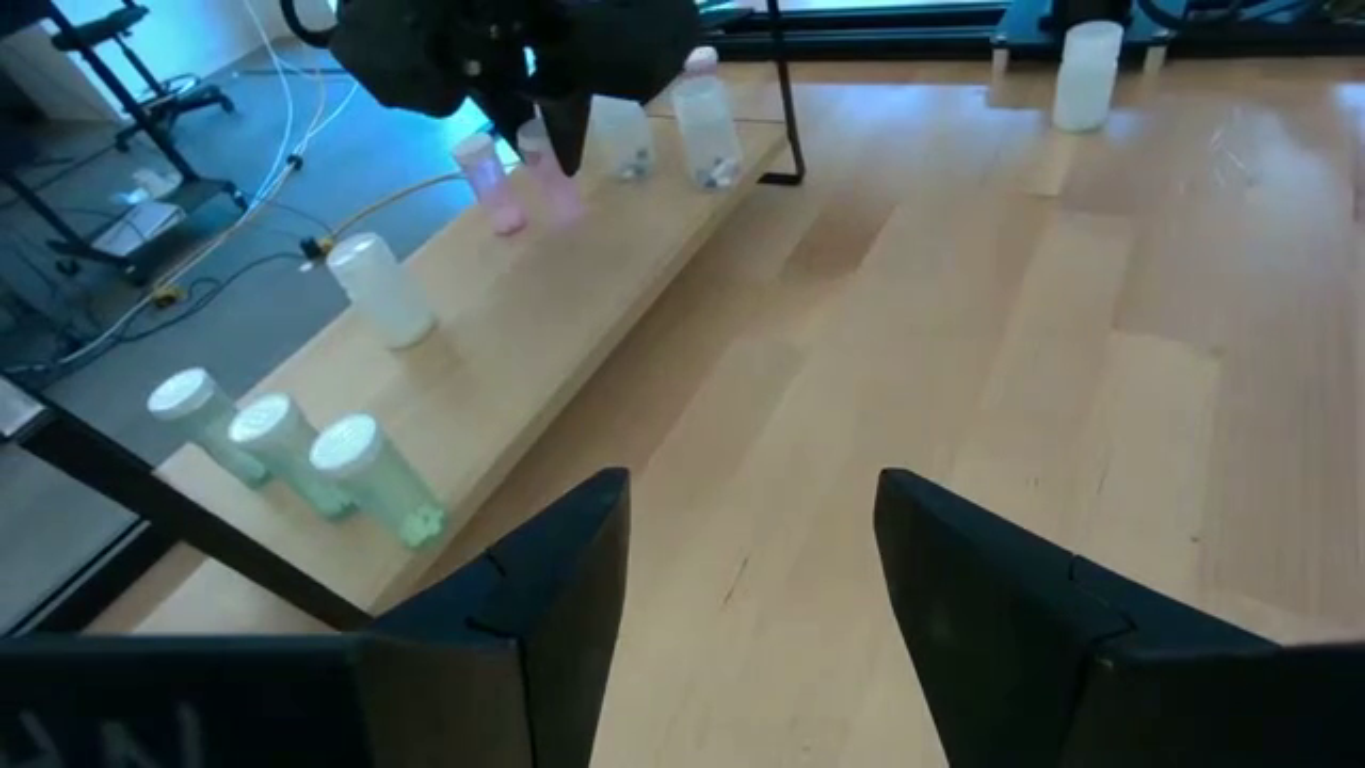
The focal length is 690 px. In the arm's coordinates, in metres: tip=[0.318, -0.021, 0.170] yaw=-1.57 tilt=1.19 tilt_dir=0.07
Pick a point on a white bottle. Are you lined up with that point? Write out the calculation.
White bottle: pixel (384, 289)
Going straight down, the gripper lands: below the image
Gap right in the image ≈ -0.199 m
Gap up in the image ≈ 0.250 m
Image right, in the arm's axes = (cos(yaw), sin(yaw)) = (cos(-1.57), sin(-1.57)) = (0.001, -1.000)
Image up, in the arm's axes = (-sin(yaw), cos(yaw)) = (1.000, 0.001)
Move = gap right × image right + gap up × image up = -0.199 × (0.001, -1.000) + 0.250 × (1.000, 0.001) = (0.250, 0.199) m
Target = tip + move = (0.318, -0.021) + (0.250, 0.199) = (0.568, 0.178) m
Distance to move = √(0.250² + 0.199²) = 0.320 m
Lined up (within 0.02 m)? 0.320 ≥ 0.02, so no
